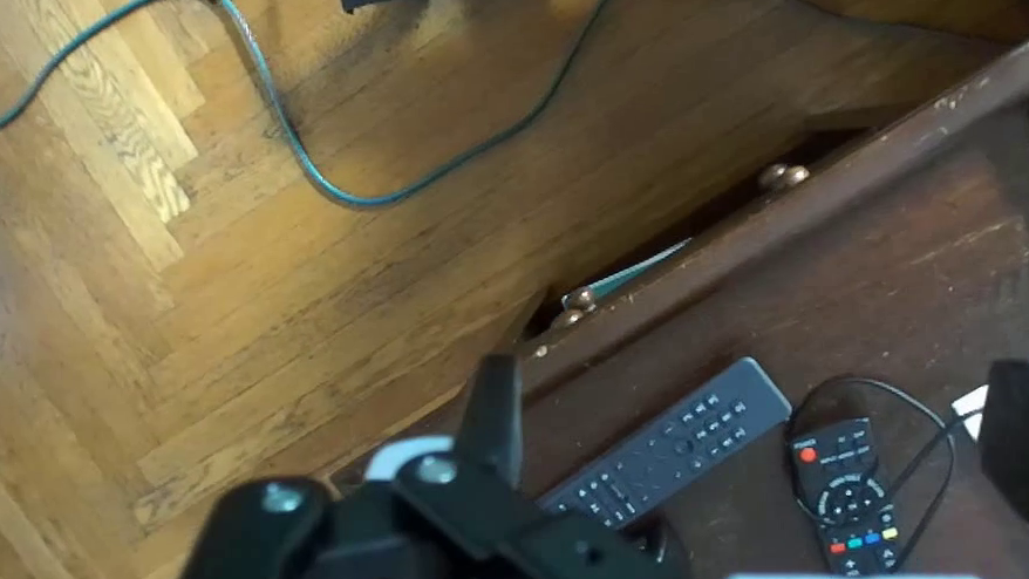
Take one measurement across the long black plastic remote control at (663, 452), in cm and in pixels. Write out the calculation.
Physical size ~ 4.4 cm
Opposite edges: (645, 426), (685, 484)
Size in pixels = sqrt((685 - 645)**2 + (484 - 426)**2) = 70 px
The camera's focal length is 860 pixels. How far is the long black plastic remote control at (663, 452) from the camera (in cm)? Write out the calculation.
Distance from the camera = focal length * physical size / size in pixels = 860 * 4.4 / 70 = 54.1 cm
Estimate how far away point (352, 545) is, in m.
0.109
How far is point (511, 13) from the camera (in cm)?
119.9
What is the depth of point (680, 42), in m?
1.197
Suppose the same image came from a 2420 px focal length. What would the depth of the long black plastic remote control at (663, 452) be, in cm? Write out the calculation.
Distance from the camera = focal length * physical size / size in pixels = 2420 * 4.4 / 70 = 152.1 cm
